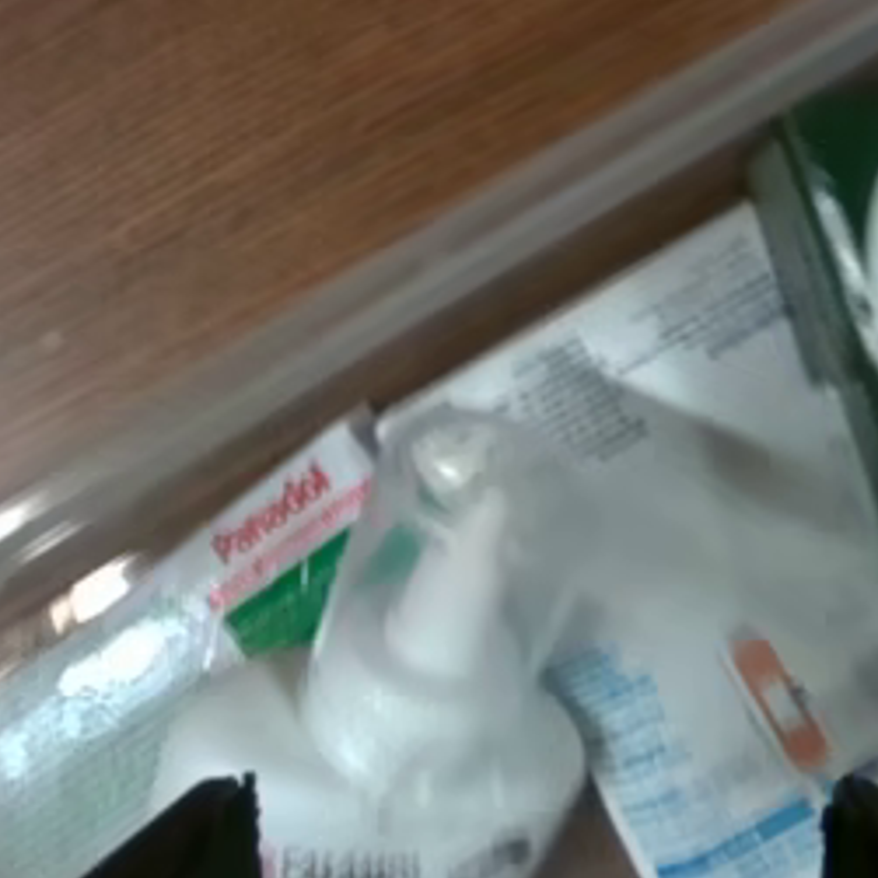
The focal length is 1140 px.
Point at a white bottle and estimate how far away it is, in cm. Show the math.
Position in the image: (400, 739)
Edge pixels: (245, 667), (549, 839)
Size in pixels = sqrt((549 - 245)^2 + (839 - 667)^2) = 349 px
True size: about 5.3 cm
Distance = focal length * true size / size in pixels = 1140 * 5.3 / 349 = 17.3 cm
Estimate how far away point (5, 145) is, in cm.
21.8
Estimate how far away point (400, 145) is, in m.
0.216
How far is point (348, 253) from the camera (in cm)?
21.8
